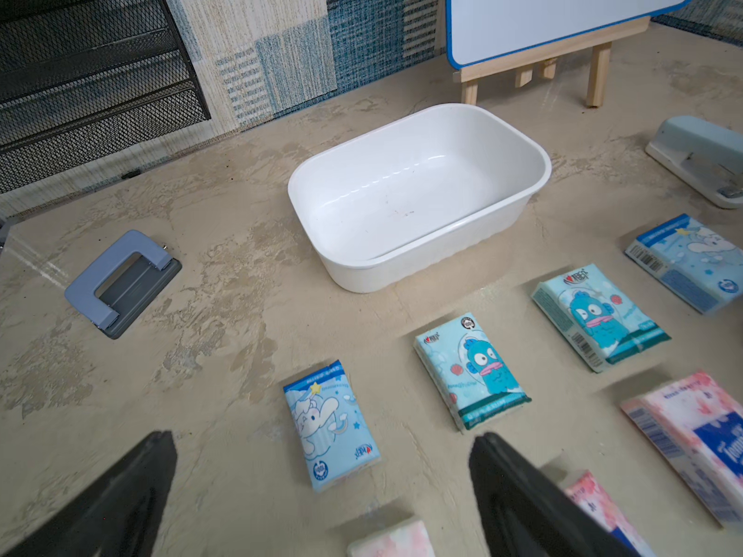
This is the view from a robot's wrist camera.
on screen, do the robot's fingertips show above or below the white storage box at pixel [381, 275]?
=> Below
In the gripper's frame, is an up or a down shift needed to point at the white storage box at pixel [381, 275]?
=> Down
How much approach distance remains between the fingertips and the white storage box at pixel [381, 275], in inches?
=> 7.4 inches
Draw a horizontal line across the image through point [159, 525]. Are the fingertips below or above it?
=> Above
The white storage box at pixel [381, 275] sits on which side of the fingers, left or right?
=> Right
